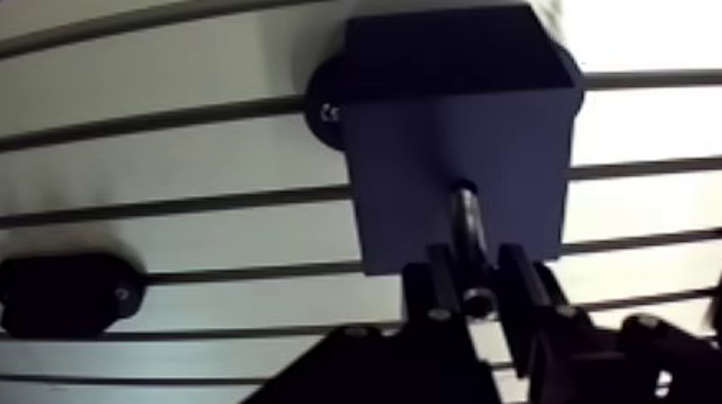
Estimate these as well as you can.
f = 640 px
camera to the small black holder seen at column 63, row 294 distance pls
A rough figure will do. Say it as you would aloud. three hundred twenty-six millimetres
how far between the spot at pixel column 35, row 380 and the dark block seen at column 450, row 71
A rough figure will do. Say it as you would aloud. three hundred ninety-four millimetres
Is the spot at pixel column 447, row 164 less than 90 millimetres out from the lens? no
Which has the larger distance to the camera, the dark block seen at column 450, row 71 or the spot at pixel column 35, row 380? the spot at pixel column 35, row 380
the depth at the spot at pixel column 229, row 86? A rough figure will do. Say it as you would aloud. two hundred sixty-five millimetres
